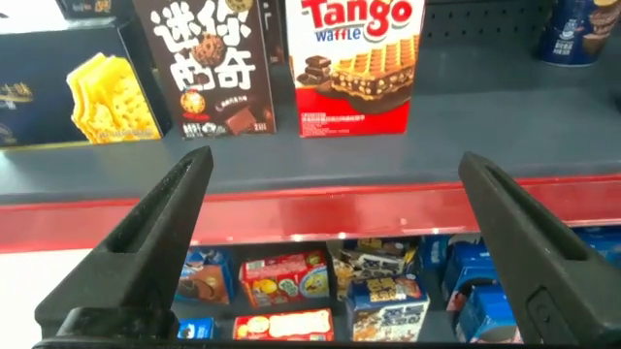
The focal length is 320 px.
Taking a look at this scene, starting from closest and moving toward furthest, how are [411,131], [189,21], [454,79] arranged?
[189,21]
[411,131]
[454,79]

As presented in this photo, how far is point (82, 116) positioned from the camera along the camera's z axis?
293mm

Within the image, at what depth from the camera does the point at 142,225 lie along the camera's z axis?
3.46 inches

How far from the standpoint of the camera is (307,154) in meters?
0.276

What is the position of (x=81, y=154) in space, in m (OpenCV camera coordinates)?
(-0.214, -0.021, 0.298)

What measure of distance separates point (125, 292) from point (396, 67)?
0.242m

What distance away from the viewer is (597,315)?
0.209 ft

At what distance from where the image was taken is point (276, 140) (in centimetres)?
29.6

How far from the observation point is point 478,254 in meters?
0.518

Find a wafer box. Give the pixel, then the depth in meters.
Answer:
(354, 63), 0.251 meters

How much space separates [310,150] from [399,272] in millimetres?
312

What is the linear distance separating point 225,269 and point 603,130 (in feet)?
1.720

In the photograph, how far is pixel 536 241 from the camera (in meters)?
0.081

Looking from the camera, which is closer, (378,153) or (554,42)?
(378,153)

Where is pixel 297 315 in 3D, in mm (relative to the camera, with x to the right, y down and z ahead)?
(-20, 216, 500)

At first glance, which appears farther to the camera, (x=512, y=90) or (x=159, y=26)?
(x=512, y=90)

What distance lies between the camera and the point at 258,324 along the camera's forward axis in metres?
0.494

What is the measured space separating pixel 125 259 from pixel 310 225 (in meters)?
0.178
